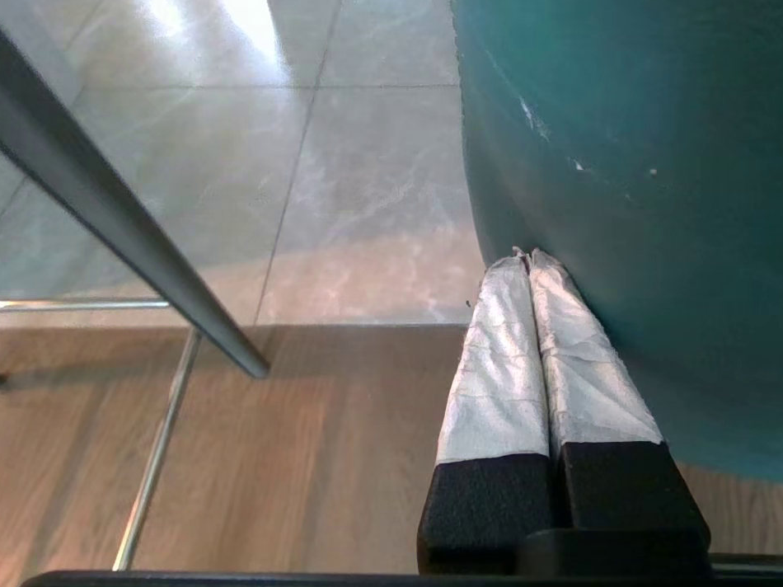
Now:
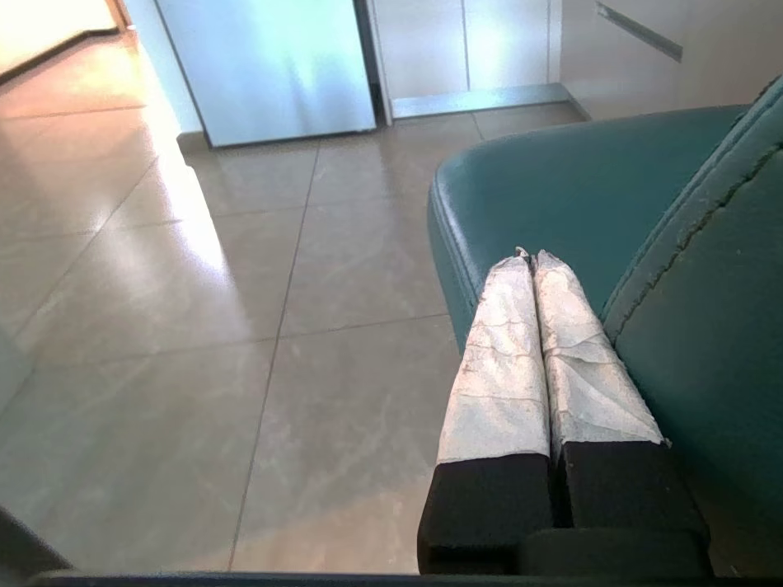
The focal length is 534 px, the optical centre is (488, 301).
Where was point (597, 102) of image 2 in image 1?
out of view
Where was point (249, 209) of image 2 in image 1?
out of view
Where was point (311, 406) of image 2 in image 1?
[345, 154]
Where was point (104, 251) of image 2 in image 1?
out of view
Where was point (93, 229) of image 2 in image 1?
out of view
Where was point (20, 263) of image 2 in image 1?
out of view
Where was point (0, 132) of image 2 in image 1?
out of view
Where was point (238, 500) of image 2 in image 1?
[274, 224]
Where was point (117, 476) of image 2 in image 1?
[168, 189]
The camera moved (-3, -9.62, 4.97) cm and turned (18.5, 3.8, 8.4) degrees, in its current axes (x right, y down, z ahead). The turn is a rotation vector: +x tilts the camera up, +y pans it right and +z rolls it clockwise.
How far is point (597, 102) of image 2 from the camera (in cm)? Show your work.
Match in image 1: out of view, so can't triangulate
Estimated depth ≈ 135.4 cm
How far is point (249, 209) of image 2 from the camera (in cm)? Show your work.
Match in image 1: out of view, so can't triangulate
Estimated depth ≈ 153.4 cm
